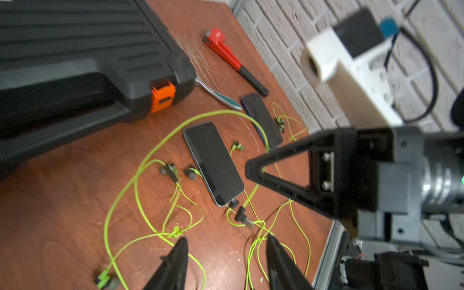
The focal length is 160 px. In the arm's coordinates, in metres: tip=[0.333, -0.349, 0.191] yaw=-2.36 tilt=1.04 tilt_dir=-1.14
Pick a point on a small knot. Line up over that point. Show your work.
Small knot: pixel (176, 234)
Going straight down, the gripper lands at: (167, 239)
Error right in the picture: about 0.011 m
Error up in the picture: about 0.006 m
Picture right, in the arm's axes = (cos(yaw), sin(yaw)) = (cos(-2.36), sin(-2.36)) = (-0.710, -0.704)
Picture up, in the arm's axes = (-sin(yaw), cos(yaw)) = (0.704, -0.710)
Move = error right * picture right + error up * picture up = 0.011 * (-0.710, -0.704) + 0.006 * (0.704, -0.710) = (-0.004, -0.012) m
New position = tip + move = (0.333, -0.349) + (-0.004, -0.012) = (0.329, -0.361) m
Length of the move = sqrt((-0.004)^2 + (-0.012)^2) = 0.013 m
Lined up to begin with (within 0.02 m)? 0.013 < 0.02, so yes
